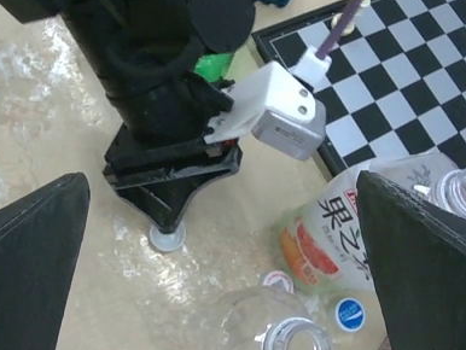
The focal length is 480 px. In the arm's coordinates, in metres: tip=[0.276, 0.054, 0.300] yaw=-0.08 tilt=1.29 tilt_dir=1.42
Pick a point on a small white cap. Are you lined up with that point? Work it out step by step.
Small white cap: at (163, 241)
Going straight down, the gripper lands at: (148, 277)
Error right in the image: about 0.012 m
Error up in the image: about 0.031 m
Image right, in the arm's axes = (cos(yaw), sin(yaw)) = (cos(-0.08), sin(-0.08)) = (0.997, -0.080)
Image up, in the arm's axes = (-sin(yaw), cos(yaw)) = (0.080, 0.997)
Move = error right * image right + error up * image up = 0.012 * (0.997, -0.080) + 0.031 * (0.080, 0.997) = (0.014, 0.030) m
Goal = tip + move = (0.276, 0.054) + (0.014, 0.030) = (0.290, 0.084) m
Distance to move = sqrt(0.014^2 + 0.030^2) = 0.033 m
Lined up (within 0.02 m)? 0.033 >= 0.02, so no
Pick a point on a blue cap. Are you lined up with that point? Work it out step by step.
Blue cap: at (349, 314)
Going straight down, the gripper lands at: (148, 277)
Error right in the image: about 0.178 m
Error up in the image: about -0.029 m
Image right, in the arm's axes = (cos(yaw), sin(yaw)) = (cos(-0.08), sin(-0.08)) = (0.997, -0.080)
Image up, in the arm's axes = (-sin(yaw), cos(yaw)) = (0.080, 0.997)
Move = error right * image right + error up * image up = 0.178 * (0.997, -0.080) + (-0.029) * (0.080, 0.997) = (0.175, -0.043) m
Goal = tip + move = (0.276, 0.054) + (0.175, -0.043) = (0.451, 0.011) m
Distance to move = sqrt(0.175^2 + (-0.043)^2) = 0.180 m
Lined up (within 0.02 m)? 0.180 >= 0.02, so no
